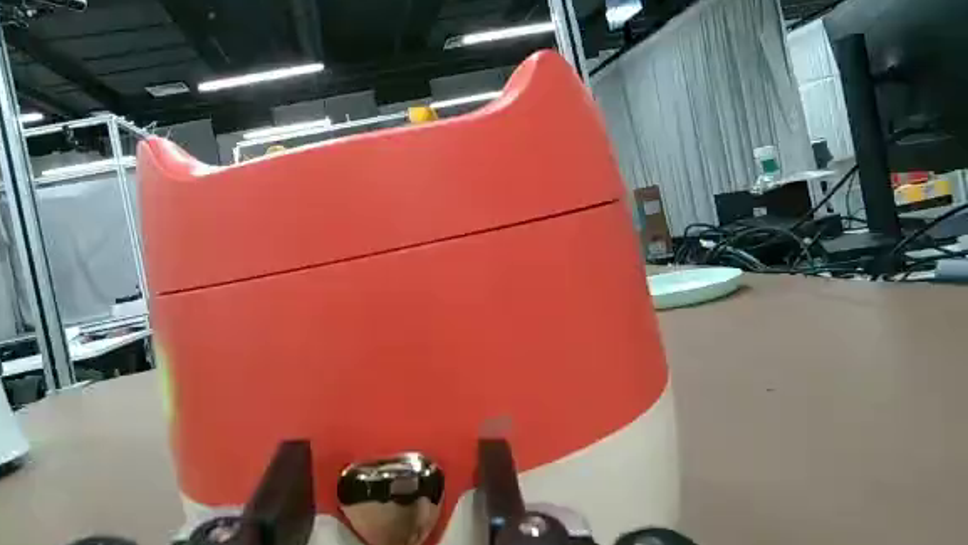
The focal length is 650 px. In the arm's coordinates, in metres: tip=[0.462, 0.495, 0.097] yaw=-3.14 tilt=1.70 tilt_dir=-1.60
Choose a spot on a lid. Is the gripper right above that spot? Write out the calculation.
Lid: at (373, 183)
Where the gripper would land: (397, 464)
Error right in the picture ≈ 0.007 m (as if seen from straight overhead; perspective puts the point's pixel left of the landing spot)
Error up in the picture ≈ 0.002 m
Picture right, in the arm's axes = (cos(yaw), sin(yaw)) = (cos(-3.14), sin(-3.14)) = (-1.000, -0.002)
Picture up, in the arm's axes = (-sin(yaw), cos(yaw)) = (0.002, -1.000)
Move = error right × picture right + error up × picture up = 0.007 × (-1.000, -0.002) + 0.002 × (0.002, -1.000) = (-0.007, -0.002) m
New position = tip + move = (0.462, 0.495) + (-0.007, -0.002) = (0.455, 0.493) m
Distance to move = √((-0.007)² + (-0.002)²) = 0.007 m
Lined up (within 0.02 m)? 0.007 < 0.02, so yes
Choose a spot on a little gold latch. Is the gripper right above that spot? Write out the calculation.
Little gold latch: at (393, 492)
Where the gripper would land: (397, 464)
Error right in the picture ≈ -0.002 m
Error up in the picture ≈ -0.005 m
Picture right, in the arm's axes = (cos(yaw), sin(yaw)) = (cos(-3.14), sin(-3.14)) = (-1.000, -0.002)
Picture up, in the arm's axes = (-sin(yaw), cos(yaw)) = (0.002, -1.000)
Move = error right × picture right + error up × picture up = -0.002 × (-1.000, -0.002) + (-0.005) × (0.002, -1.000) = (0.002, 0.005) m
New position = tip + move = (0.462, 0.495) + (0.002, 0.005) = (0.464, 0.500) m
Distance to move = √(0.002² + 0.005²) = 0.005 m
Lined up (within 0.02 m)? 0.005 < 0.02, so yes
